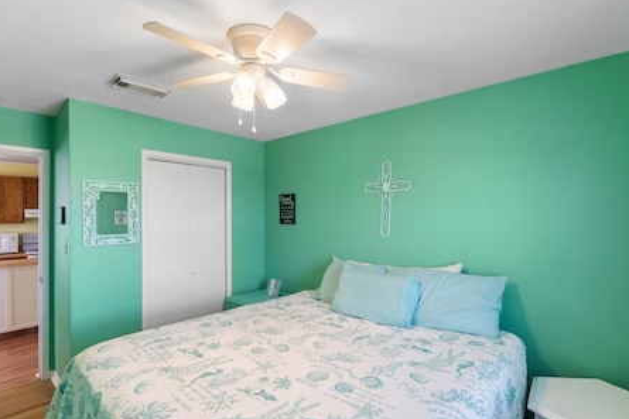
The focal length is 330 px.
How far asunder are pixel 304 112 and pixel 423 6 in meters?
1.59

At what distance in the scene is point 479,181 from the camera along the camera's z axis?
7.75 ft

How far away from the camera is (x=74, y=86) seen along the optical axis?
238 cm

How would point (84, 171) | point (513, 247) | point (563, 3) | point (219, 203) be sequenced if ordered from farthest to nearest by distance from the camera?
point (219, 203), point (84, 171), point (513, 247), point (563, 3)

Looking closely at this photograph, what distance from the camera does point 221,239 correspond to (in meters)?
3.69

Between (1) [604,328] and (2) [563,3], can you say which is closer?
(2) [563,3]

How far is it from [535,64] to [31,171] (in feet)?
21.3

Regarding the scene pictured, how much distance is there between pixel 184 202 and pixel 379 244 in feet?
6.54

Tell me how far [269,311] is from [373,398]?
137 cm

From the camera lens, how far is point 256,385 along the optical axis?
143cm

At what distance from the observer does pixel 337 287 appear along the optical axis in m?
2.81

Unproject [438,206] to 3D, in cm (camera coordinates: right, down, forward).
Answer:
(98, -2, 257)

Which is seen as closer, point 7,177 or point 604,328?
point 604,328

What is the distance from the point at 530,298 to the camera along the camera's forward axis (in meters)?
2.12

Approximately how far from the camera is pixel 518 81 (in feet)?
7.22

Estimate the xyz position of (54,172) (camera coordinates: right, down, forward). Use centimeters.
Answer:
(-229, -32, 300)

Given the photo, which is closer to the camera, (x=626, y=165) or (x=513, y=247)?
(x=626, y=165)

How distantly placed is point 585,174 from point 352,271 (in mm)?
1626

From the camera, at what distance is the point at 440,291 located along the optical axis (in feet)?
7.19

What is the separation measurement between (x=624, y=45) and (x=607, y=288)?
53.3 inches

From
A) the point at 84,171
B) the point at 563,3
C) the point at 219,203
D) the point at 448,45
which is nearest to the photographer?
the point at 563,3

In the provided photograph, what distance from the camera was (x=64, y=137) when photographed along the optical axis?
107 inches

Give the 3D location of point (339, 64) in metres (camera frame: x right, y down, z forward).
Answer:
(0.16, -0.87, 2.01)
